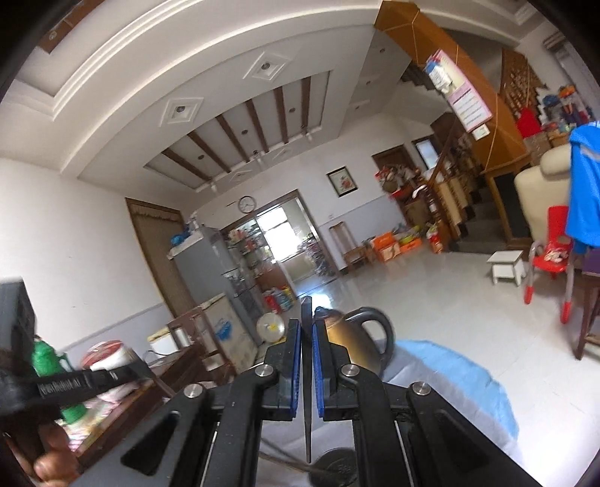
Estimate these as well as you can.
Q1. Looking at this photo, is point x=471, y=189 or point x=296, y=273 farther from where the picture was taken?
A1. Point x=296, y=273, by depth.

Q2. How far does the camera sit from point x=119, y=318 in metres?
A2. I'd estimate 1.52 metres.

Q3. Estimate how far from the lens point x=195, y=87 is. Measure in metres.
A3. Around 1.44 metres.

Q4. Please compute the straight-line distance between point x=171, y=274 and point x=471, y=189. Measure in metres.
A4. My estimate is 4.32 metres.

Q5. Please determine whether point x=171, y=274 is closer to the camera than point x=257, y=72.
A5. No.

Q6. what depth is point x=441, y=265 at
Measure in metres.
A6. 2.45 metres, roughly.

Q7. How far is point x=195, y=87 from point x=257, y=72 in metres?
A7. Close to 0.63 metres.

